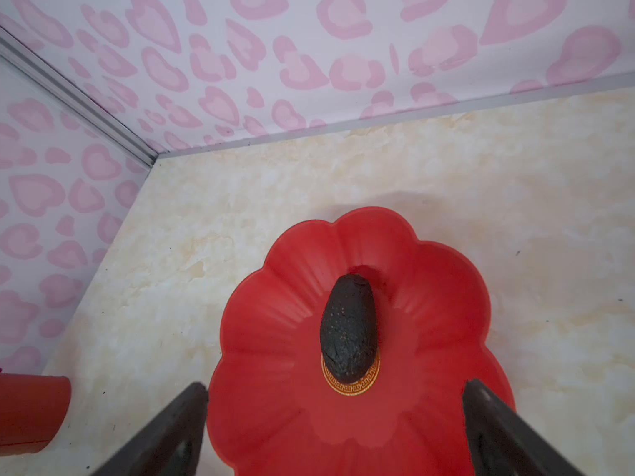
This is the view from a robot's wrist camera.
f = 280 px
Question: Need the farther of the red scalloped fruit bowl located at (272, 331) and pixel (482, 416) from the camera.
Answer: The red scalloped fruit bowl located at (272, 331) is further.

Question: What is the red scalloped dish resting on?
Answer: The red dish is on a cream-coloured marbled surface.

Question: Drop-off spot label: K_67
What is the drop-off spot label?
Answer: The drop-off spot label is K_67.

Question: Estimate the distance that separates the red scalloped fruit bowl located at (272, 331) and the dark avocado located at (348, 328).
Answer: ~10.1 cm

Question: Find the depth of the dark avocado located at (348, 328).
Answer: About 23.3 cm.

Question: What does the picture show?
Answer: A robot gripper's dark fingers reach over a red flower-shaped dish holding a dark avocado-like item, on a cream marbled surface beside walls with a pink heart pattern.

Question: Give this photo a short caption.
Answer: A dark, bumpy oval fruit resting in a red scalloped dish.

